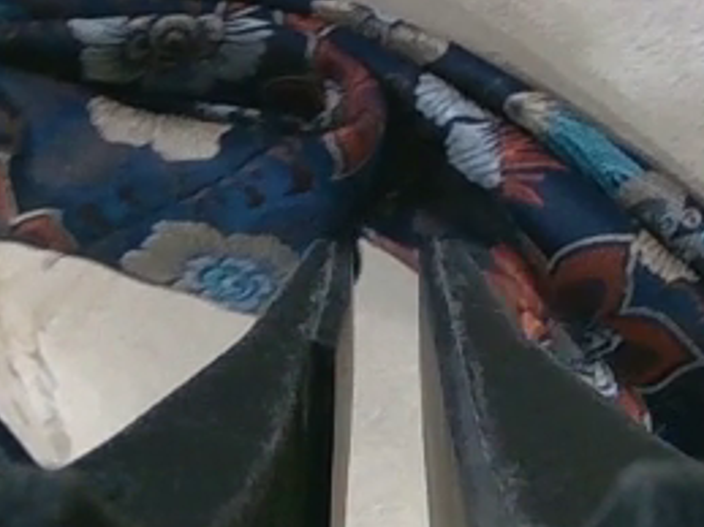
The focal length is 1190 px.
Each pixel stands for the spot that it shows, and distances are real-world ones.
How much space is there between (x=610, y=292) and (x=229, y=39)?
0.058 meters

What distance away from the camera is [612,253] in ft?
0.463

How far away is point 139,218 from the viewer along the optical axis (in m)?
0.149

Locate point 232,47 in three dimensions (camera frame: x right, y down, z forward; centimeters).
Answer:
(-1.5, -2.8, 15.2)

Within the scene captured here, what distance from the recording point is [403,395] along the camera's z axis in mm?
202

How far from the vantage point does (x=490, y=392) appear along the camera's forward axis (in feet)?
0.314

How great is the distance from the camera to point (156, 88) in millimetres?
154

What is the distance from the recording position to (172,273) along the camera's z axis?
0.505 feet

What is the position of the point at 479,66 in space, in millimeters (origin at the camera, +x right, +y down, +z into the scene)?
(17, -26, 153)

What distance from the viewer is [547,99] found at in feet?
0.495

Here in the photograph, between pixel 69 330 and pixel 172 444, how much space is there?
0.679 ft

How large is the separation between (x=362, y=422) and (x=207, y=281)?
2.65 inches

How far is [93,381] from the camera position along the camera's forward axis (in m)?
0.285

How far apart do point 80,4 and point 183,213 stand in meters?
0.031

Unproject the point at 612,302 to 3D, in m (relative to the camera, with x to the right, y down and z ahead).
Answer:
(0.031, 0.005, 0.141)

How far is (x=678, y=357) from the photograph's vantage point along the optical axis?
139mm
